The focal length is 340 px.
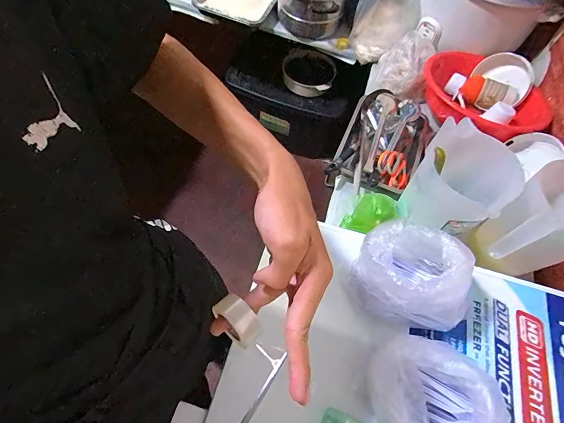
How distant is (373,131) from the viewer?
0.952 m

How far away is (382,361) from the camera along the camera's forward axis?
18.91 inches

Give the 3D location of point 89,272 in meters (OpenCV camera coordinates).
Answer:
(-0.223, 0.071, 0.390)

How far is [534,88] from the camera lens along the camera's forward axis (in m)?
1.011

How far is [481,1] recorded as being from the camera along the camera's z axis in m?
0.937

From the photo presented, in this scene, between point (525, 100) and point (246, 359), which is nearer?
point (246, 359)

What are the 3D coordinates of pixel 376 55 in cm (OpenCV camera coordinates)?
(31.7, -52.2, 113.2)

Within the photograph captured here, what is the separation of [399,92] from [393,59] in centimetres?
12.3

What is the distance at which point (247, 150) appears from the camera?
1.013 ft

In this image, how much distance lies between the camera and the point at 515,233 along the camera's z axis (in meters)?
0.616

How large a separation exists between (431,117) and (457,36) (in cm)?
40.9

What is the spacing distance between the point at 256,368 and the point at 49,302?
287 millimetres

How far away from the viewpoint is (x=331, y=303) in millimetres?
570

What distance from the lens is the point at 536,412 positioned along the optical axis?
0.504 meters

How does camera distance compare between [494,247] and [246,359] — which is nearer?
[246,359]

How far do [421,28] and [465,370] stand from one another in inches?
40.71

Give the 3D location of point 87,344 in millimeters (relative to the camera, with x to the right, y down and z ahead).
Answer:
(-209, 143, 363)

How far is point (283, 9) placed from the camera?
3.743 ft

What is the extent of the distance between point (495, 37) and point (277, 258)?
4.036 ft

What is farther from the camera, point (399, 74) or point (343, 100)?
point (343, 100)

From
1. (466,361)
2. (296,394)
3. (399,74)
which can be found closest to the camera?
(296,394)

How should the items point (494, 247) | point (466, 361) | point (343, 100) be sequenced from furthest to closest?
point (343, 100) → point (494, 247) → point (466, 361)

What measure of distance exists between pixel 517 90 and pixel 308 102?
0.772 m
